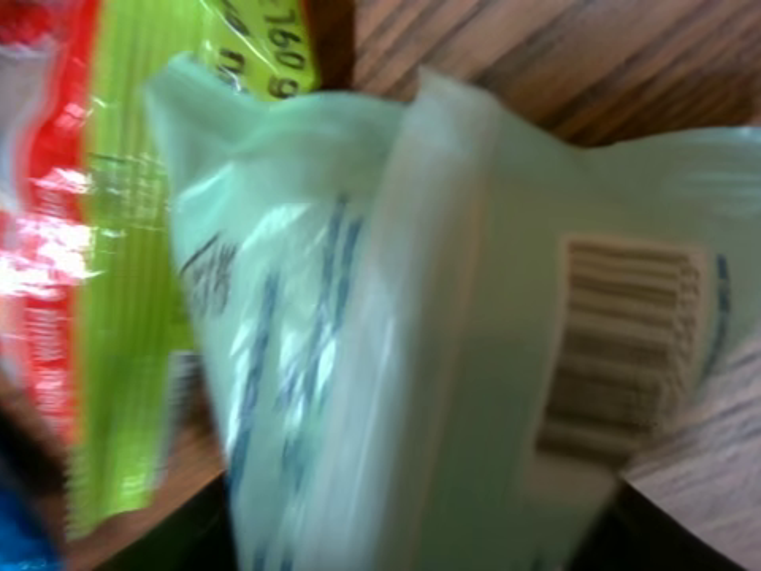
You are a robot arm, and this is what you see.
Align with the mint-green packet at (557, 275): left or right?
Right.
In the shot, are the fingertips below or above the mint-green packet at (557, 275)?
Below.
